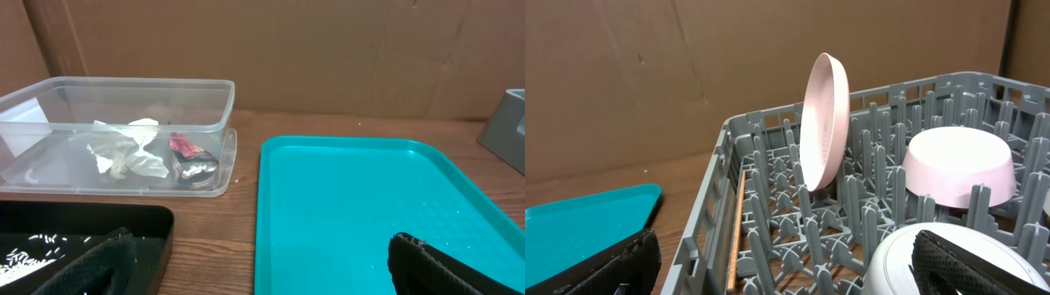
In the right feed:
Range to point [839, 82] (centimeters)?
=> 28.5cm
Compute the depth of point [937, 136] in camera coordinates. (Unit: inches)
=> 12.7in
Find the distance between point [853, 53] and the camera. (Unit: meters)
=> 0.578m
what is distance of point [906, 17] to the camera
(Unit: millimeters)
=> 557mm
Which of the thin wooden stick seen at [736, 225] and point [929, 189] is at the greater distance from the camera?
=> The thin wooden stick seen at [736, 225]
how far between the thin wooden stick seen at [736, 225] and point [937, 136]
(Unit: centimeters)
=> 27.5cm
